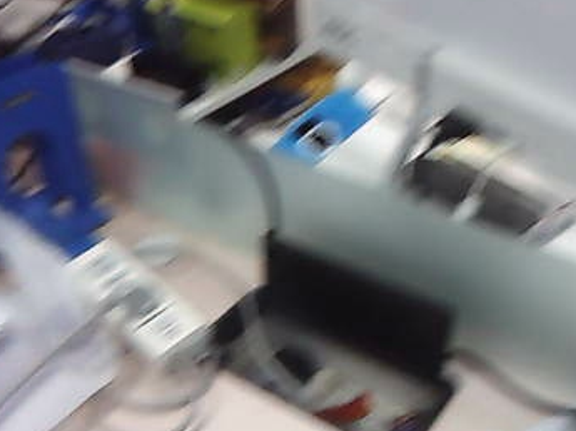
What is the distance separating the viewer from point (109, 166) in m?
0.986

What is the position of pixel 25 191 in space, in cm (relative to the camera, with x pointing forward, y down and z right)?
(98.1, -2.8, -31.5)

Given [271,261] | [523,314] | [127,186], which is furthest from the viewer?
[127,186]

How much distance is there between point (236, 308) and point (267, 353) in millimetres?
75

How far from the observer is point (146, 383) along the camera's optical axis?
2.515ft

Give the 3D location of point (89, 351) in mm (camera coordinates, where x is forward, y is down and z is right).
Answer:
(761, 132, -190)

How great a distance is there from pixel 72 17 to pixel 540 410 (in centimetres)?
87.0

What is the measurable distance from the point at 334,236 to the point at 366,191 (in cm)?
8.3

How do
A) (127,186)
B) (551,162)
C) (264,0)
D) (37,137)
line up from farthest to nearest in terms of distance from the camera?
(264,0) → (127,186) → (37,137) → (551,162)

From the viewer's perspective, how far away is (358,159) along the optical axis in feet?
3.202

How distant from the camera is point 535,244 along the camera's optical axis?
0.630 meters

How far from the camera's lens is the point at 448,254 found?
69.8 centimetres

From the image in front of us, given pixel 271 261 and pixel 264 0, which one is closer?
pixel 271 261

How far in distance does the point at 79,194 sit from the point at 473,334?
0.512 meters

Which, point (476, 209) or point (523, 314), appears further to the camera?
point (476, 209)

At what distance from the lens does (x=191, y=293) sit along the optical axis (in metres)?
0.870

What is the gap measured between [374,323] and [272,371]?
4.47 inches

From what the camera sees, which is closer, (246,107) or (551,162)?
(551,162)

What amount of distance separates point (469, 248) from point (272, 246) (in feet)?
0.697

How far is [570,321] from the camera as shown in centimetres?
65.0

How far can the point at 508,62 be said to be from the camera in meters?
0.750

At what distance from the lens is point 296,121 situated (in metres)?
1.070

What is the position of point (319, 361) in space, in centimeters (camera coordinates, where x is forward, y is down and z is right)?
(78.4, 15.2, 3.2)
